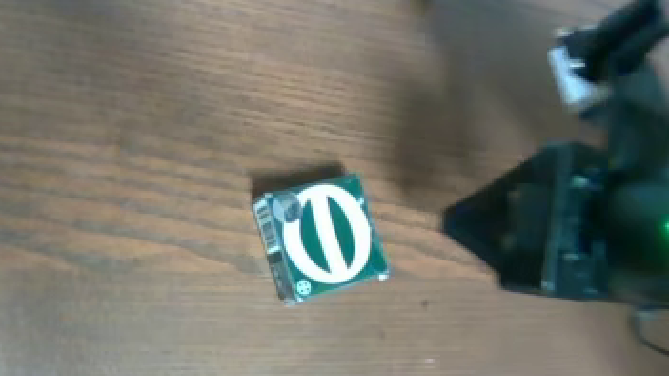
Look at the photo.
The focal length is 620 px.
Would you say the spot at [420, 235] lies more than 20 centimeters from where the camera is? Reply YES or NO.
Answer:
YES
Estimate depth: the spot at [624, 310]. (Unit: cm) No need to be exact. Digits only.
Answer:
48
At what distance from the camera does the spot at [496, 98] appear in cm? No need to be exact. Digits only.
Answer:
47
